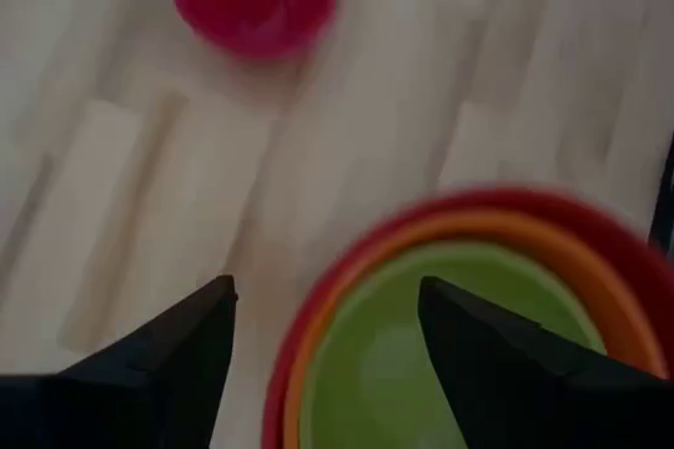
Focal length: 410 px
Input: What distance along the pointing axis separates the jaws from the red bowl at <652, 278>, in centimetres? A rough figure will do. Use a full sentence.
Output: Only counting the approach direction, the red bowl at <652, 278> is forward of the fingertip plane by 11 centimetres.
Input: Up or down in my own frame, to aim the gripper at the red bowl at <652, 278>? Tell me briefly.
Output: Go down.
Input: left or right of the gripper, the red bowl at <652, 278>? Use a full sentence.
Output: To bring the tool in line with the red bowl at <652, 278>, nudge it right.
